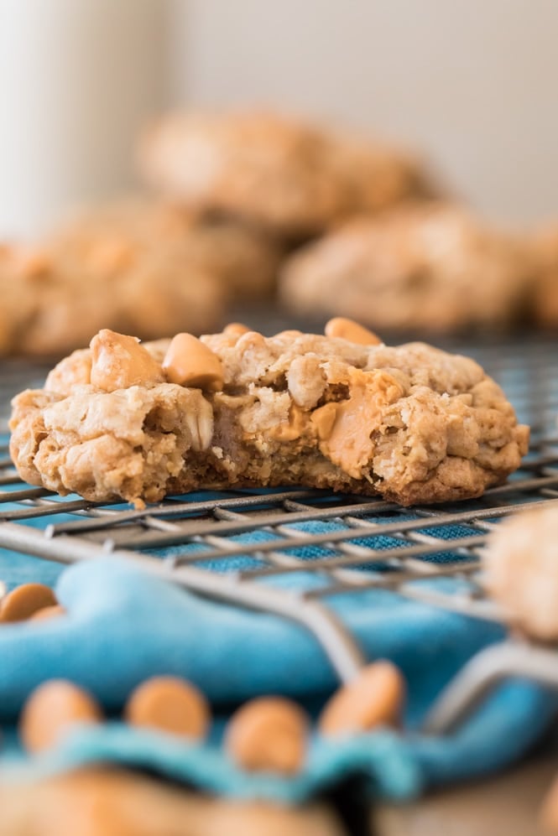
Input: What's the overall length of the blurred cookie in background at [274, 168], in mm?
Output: 68 mm.
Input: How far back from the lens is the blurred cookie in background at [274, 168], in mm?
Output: 388 mm.
